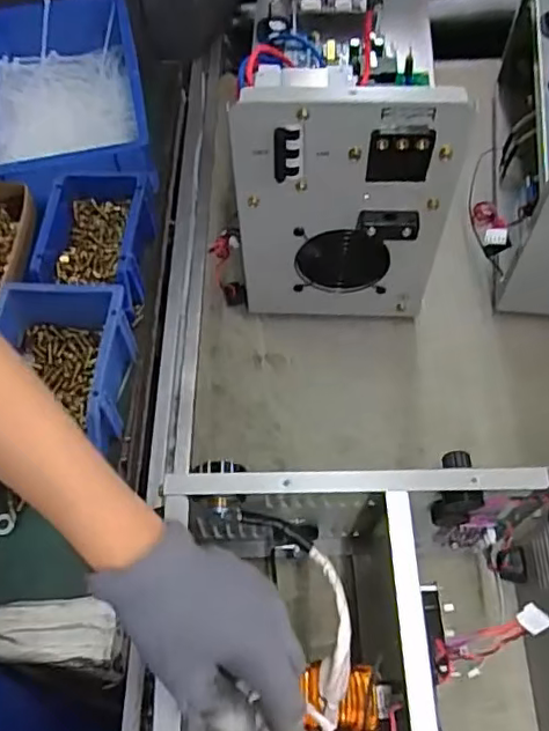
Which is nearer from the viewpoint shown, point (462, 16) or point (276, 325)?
point (276, 325)

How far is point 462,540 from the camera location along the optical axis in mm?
548

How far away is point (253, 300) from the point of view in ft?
2.25

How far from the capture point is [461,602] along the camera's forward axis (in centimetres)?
56.5

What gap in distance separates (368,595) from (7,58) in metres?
0.81

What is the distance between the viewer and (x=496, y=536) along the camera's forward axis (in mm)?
521

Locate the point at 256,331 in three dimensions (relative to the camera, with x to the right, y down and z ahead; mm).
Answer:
(-20, -35, 702)

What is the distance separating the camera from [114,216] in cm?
73.5

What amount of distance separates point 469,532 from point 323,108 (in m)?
0.36

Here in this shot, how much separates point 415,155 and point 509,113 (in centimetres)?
44.2

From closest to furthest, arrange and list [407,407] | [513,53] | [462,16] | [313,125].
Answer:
1. [313,125]
2. [407,407]
3. [513,53]
4. [462,16]

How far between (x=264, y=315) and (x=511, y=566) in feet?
1.14

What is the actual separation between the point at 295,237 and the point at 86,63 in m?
0.48

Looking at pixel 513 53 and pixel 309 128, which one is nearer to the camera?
pixel 309 128

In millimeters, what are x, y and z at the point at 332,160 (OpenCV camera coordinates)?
(45, -159, 512)

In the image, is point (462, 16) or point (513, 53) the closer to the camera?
point (513, 53)

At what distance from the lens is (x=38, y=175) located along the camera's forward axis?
70.2cm

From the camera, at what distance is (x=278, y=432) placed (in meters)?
0.64

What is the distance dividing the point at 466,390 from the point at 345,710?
14.30 inches

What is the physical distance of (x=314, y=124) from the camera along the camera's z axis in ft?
1.58

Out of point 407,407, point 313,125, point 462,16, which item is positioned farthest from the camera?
point 462,16

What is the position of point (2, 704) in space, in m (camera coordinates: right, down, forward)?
(-0.204, 0.256, 0.470)

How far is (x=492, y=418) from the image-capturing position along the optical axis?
0.67 meters
